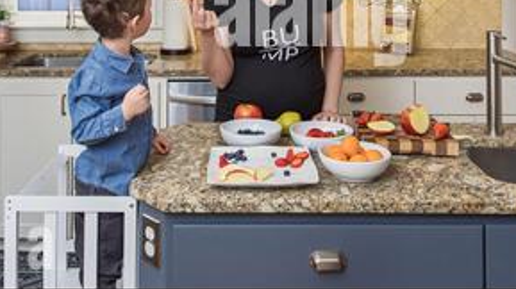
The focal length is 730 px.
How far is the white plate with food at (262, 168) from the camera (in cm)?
159.5
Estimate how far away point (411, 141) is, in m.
1.806
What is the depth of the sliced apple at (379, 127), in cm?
191.4
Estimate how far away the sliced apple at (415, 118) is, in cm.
185.9
